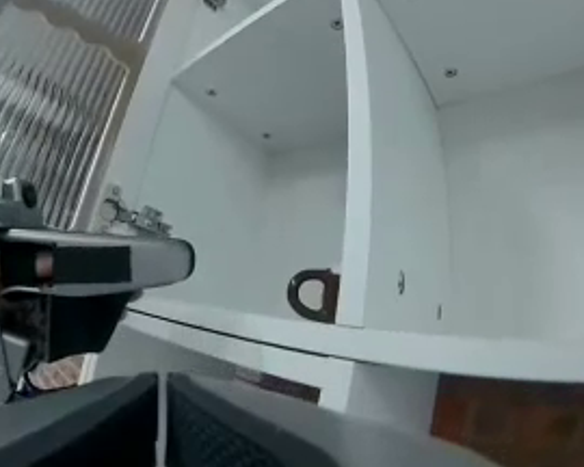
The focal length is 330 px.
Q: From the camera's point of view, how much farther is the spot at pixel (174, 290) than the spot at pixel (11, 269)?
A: Just about 10.6in.
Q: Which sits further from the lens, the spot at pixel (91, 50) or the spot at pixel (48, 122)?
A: Looks like the spot at pixel (91, 50).
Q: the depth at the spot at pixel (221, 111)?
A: Roughly 19.0in from the viewpoint.
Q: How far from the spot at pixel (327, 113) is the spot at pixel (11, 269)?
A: Roughly 17.7in in a straight line.
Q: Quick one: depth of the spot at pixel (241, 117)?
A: Somewhere near 19.6in.
